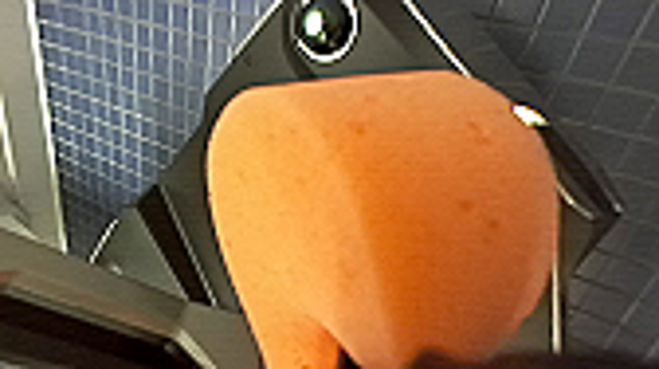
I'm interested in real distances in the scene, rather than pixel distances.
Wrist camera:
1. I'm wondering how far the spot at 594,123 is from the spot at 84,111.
105.6 centimeters
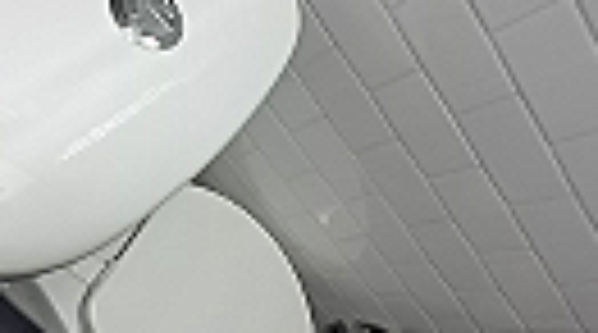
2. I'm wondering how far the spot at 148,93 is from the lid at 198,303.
47.0 centimeters
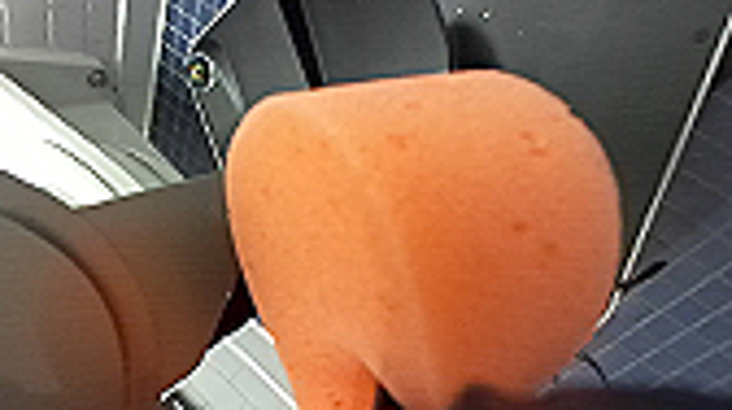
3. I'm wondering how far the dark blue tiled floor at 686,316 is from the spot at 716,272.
8.7 centimeters
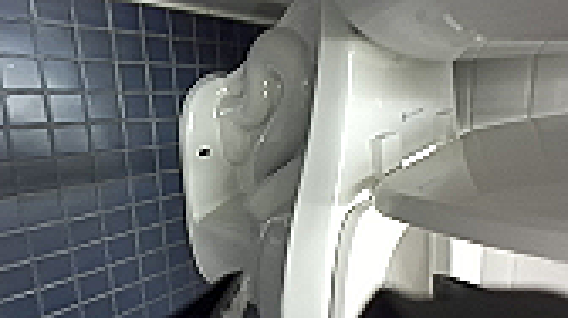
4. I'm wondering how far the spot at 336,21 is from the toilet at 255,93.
27.4 centimeters
